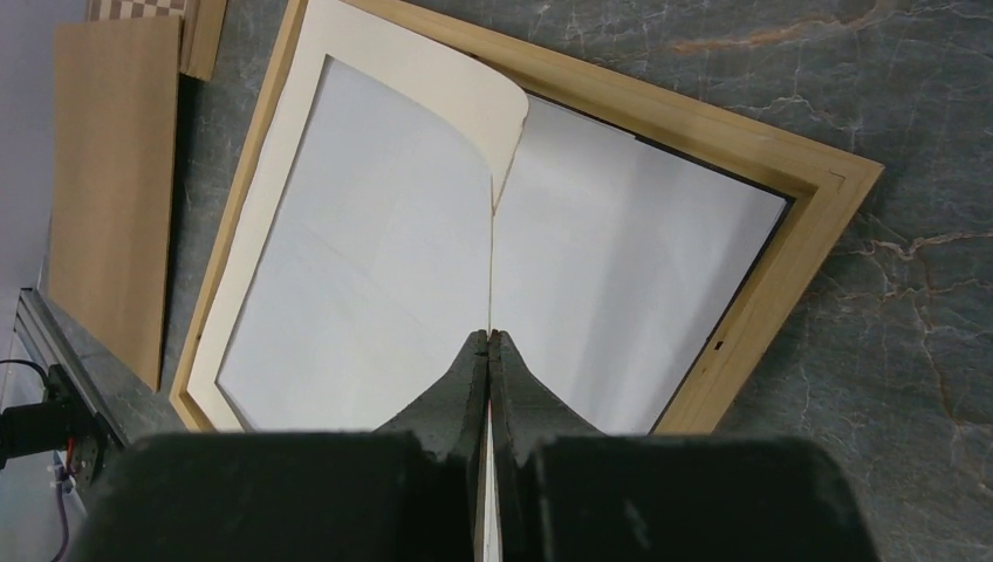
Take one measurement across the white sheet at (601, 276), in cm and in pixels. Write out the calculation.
Physical size ≈ 12.9 cm
Endpoints: (495, 232), (715, 324)
Apparent size = √((715 - 495)² + (324 - 232)²) = 238 px
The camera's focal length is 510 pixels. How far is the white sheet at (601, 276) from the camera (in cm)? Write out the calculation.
Distance = focal length × physical size / apparent size = 510 × 12.9 / 238 = 27.6 cm
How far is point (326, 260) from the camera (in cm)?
38.2
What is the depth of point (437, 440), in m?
0.07
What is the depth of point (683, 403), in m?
0.23
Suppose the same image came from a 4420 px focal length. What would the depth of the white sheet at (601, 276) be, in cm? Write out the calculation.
Distance = focal length × physical size / apparent size = 4420 × 12.9 / 238 = 239.6 cm
